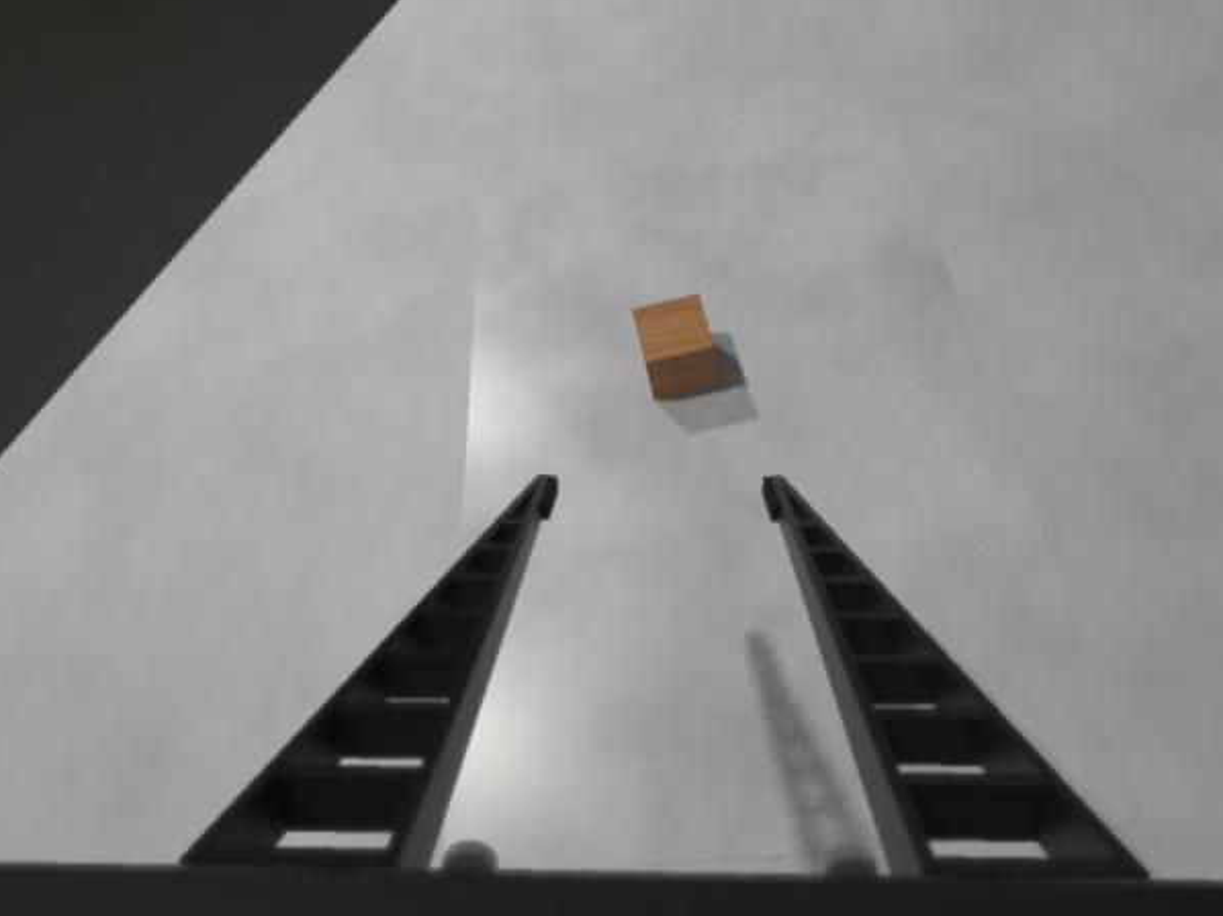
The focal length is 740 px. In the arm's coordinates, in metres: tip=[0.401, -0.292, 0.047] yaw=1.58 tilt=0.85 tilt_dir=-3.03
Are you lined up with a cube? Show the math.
Cube: pixel (675, 346)
Where the gripper would land if lowered straight down: (693, 606)
Error right in the image ≈ -0.002 m
Error up in the image ≈ 0.095 m
Image right, in the arm's axes = (cos(yaw), sin(yaw)) = (cos(1.58), sin(1.58)) = (-0.009, 1.000)
Image up, in the arm's axes = (-sin(yaw), cos(yaw)) = (-1.000, -0.009)
Move = error right × image right + error up × image up = -0.002 × (-0.009, 1.000) + 0.095 × (-1.000, -0.009) = (-0.095, -0.003) m
Target = tip + move = (0.401, -0.292) + (-0.095, -0.003) = (0.306, -0.295) m
Distance to move = √((-0.095)² + (-0.003)²) = 0.095 m
Lined up (within 0.02 m)? 0.095 ≥ 0.02, so no
